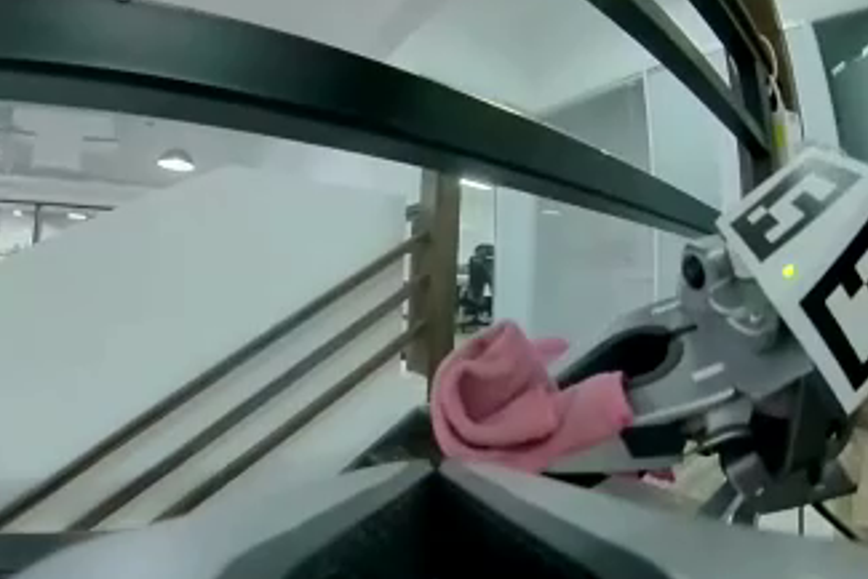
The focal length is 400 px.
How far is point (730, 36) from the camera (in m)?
0.487
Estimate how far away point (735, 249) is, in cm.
14.6
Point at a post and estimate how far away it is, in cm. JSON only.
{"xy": [436, 212], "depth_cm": 169.2}
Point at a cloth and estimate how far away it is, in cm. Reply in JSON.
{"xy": [498, 404], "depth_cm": 17.5}
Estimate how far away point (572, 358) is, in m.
0.208
